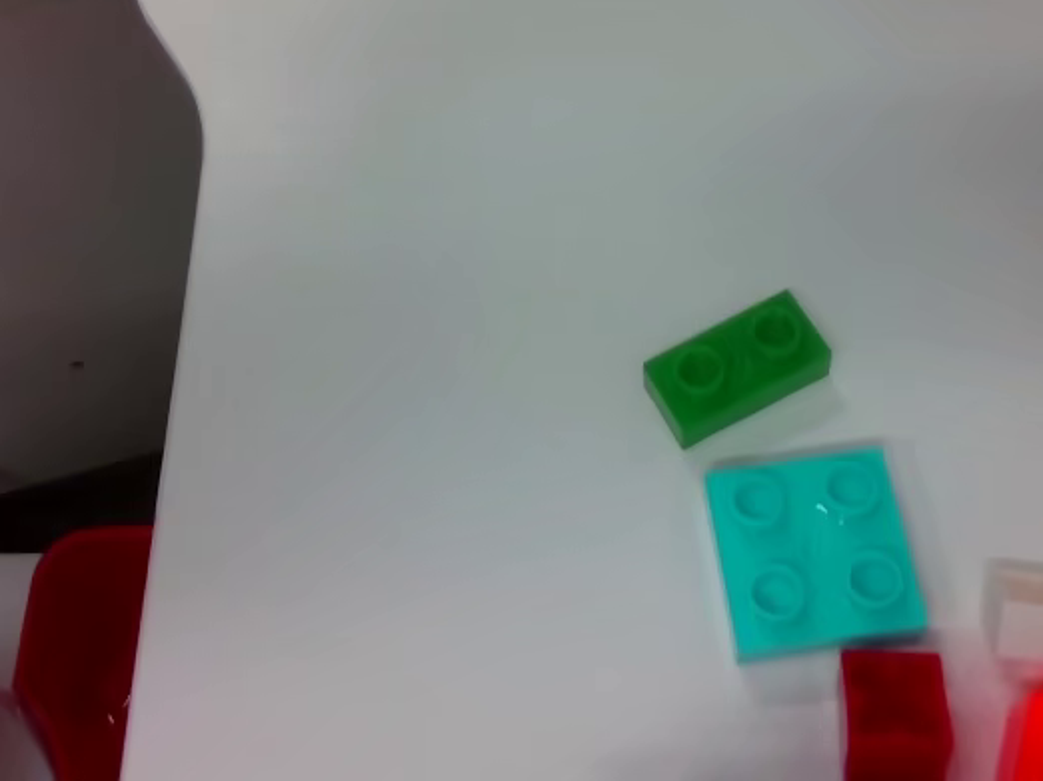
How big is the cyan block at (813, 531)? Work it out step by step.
Actual size ≈ 3.1 cm
Edge pixels: (802, 458), (830, 644)
Size in the image = √((830 − 802)² + (644 − 458)²) = 188 px
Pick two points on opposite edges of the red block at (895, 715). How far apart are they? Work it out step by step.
Actual size ≈ 1.5 cm
Edge pixels: (846, 715), (948, 715)
Size in the image = 948 − 846 = 102 px
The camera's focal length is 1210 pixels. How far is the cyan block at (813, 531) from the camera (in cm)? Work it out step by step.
Distance from the camera = focal length × actual size ÷ size in the image = 1210 × 3.1 ÷ 188 = 20.0 cm
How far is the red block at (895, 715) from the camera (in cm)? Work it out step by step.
Distance from the camera = focal length × actual size ÷ size in the image = 1210 × 1.5 ÷ 102 = 17.8 cm
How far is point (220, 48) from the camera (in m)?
0.281
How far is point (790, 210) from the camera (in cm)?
24.3
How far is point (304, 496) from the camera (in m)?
0.227
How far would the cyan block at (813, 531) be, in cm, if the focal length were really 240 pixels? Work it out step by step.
Distance from the camera = focal length × actual size ÷ size in the image = 240 × 3.1 ÷ 188 = 4.0 cm
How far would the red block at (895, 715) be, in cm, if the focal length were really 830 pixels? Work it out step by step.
Distance from the camera = focal length × actual size ÷ size in the image = 830 × 1.5 ÷ 102 = 12.2 cm
